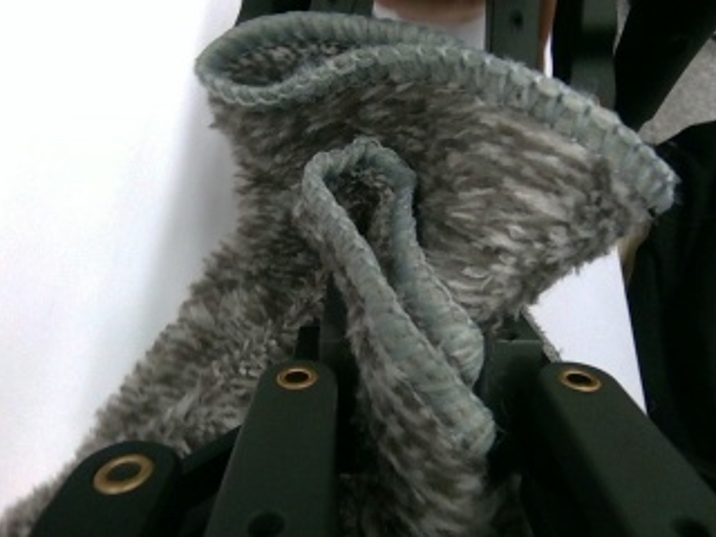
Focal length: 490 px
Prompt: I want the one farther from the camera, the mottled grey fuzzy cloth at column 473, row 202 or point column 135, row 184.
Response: Point column 135, row 184, by depth.

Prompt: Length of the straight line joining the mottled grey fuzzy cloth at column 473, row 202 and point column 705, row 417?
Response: Just about 22.9 cm.

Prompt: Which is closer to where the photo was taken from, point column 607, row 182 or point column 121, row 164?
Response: Point column 607, row 182 is in front.

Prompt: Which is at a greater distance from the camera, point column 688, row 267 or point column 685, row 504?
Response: It's point column 688, row 267.

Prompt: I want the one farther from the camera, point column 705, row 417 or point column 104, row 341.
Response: My answer is point column 705, row 417.

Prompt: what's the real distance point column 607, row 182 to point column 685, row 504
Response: Around 4.6 cm.

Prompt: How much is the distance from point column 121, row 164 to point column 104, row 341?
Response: 7.2 cm or so.

